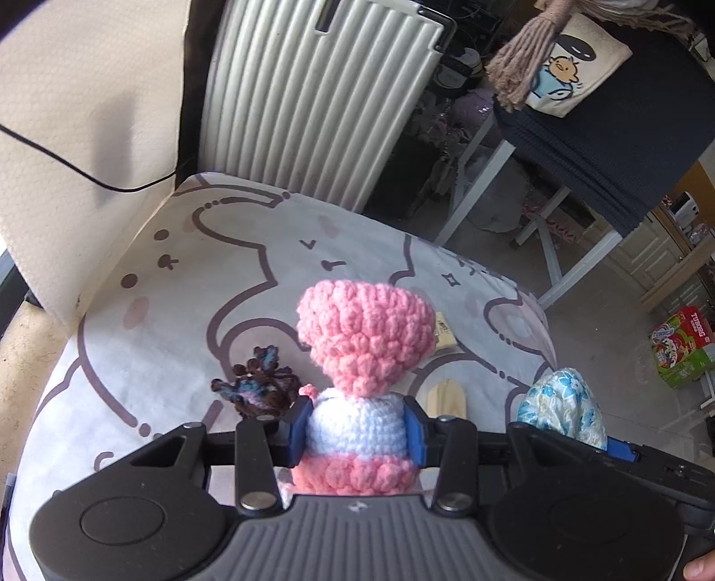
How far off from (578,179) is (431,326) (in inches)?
25.06

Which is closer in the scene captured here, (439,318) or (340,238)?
(439,318)

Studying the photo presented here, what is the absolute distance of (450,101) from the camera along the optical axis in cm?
94.0

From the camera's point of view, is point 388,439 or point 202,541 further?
point 388,439

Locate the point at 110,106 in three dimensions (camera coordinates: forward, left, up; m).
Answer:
(0.213, 0.251, 0.225)

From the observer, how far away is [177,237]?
408mm

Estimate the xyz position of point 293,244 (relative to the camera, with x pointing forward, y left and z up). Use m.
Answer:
(0.465, 0.090, 0.118)

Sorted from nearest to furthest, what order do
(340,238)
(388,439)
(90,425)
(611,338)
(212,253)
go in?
(388,439) → (90,425) → (212,253) → (340,238) → (611,338)

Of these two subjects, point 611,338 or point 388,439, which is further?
point 611,338

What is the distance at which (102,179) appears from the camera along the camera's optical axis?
26.4cm

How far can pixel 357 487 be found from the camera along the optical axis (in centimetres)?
11.2

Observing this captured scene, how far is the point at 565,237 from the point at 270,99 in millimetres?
1284

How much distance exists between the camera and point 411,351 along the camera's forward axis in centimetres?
12.9

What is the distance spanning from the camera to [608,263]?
1.483 meters

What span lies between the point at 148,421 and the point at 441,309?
423mm

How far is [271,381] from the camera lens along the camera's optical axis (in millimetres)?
280

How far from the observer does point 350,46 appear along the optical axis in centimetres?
35.1

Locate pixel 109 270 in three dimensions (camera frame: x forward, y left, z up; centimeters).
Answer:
(35.1, 32.8, 7.4)

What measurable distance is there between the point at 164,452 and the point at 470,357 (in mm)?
450

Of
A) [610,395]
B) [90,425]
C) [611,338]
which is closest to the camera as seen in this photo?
[90,425]

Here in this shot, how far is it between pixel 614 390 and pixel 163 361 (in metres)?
1.273

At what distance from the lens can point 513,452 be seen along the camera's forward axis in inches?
3.13

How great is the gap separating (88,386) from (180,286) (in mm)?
168
